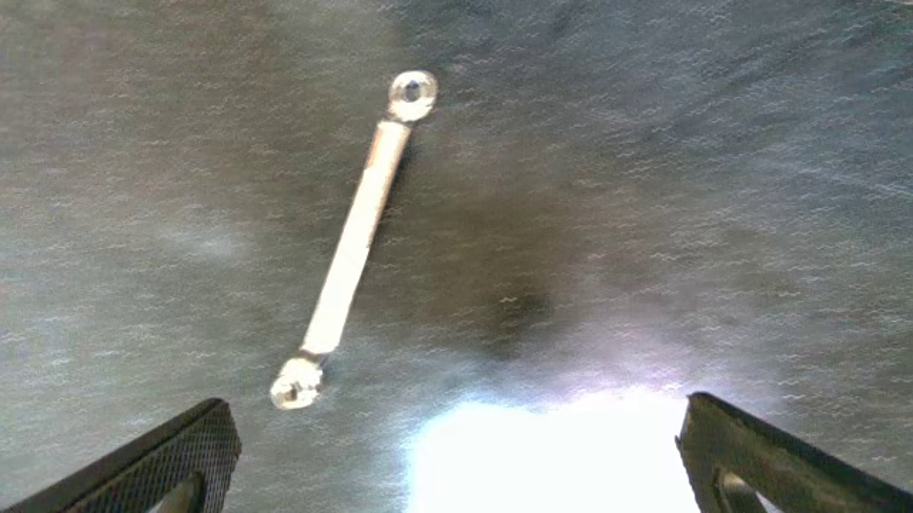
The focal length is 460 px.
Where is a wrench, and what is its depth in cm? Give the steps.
Position in the image: (414, 87)
Edge pixels: (288, 408), (421, 71)
Apparent size = √((421 - 288)² + (408 - 71)²) = 362 px
Real size ≈ 20.6 cm
Depth = focal length · real size / apparent size = 460 · 20.6 / 362 = 26.2 cm
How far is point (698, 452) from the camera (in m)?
0.087
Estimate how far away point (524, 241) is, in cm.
24.8
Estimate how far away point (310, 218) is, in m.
0.270
